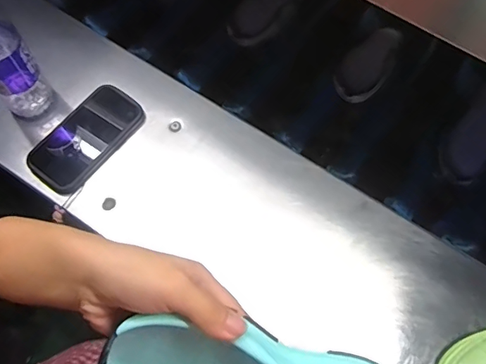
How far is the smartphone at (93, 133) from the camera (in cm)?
62.5
